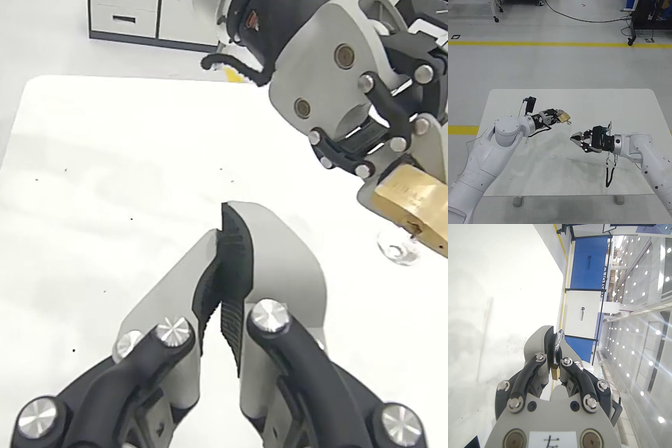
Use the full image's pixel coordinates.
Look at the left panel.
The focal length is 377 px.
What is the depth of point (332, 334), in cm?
32.8
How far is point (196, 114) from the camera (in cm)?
52.4
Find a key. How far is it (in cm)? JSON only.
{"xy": [400, 249], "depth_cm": 40.8}
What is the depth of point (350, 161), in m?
0.226
